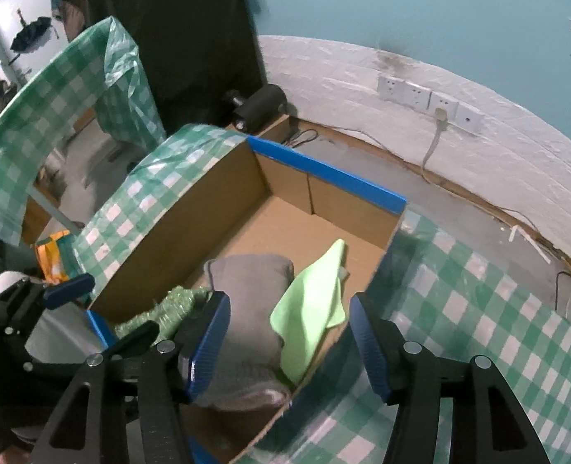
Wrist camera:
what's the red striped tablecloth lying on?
the tablecloth is green and white checked, not red striped

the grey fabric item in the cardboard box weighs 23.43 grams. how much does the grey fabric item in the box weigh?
it weighs 23.43 grams.

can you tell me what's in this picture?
a black gripper is held over an open cardboard box with blue edges that has grey and green fabric items in it, on a green and white checked cloth near a wall with power outlets.

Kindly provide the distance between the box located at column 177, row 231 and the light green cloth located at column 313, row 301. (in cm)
18.7

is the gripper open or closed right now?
the gripper is open.

